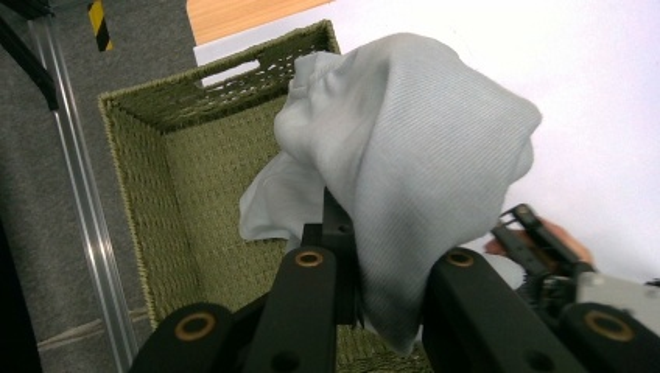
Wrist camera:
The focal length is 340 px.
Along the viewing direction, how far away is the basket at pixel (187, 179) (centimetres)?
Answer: 45.1 cm
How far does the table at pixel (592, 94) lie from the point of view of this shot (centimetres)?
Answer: 43.7 cm
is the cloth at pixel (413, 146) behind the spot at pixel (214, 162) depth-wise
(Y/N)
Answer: N
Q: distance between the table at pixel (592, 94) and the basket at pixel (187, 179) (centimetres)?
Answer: 54.4 cm
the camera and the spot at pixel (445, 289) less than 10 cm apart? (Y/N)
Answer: Y
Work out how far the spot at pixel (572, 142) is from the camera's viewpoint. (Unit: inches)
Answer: 17.1 in
